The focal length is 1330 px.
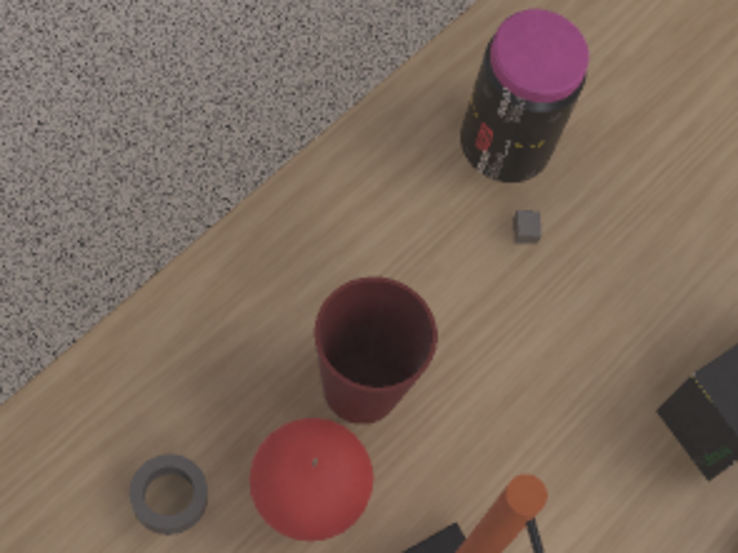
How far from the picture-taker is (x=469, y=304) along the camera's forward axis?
0.95 metres

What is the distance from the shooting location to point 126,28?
1870 mm

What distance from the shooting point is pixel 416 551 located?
858 millimetres

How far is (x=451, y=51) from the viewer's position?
102.6 centimetres

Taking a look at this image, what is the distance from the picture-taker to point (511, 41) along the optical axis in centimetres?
88.0

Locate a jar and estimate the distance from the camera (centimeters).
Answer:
[524,96], 87.6 centimeters
